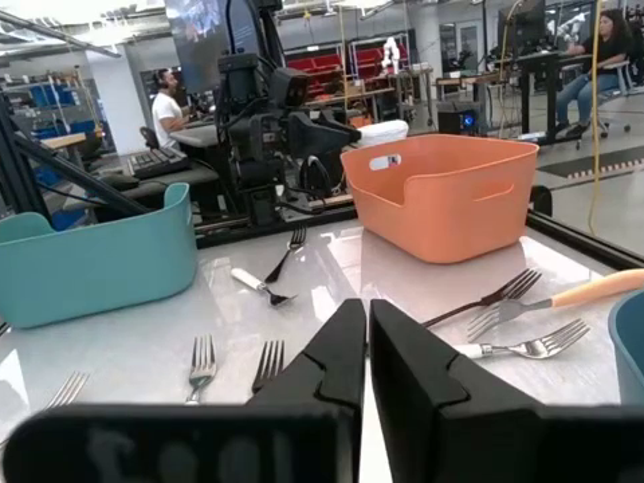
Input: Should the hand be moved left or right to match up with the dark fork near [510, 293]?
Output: right
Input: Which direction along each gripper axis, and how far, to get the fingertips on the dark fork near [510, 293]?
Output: Right by 0.175 m, down by 0.147 m, forward by 0.301 m.
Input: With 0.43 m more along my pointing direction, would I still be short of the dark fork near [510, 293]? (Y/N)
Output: N.
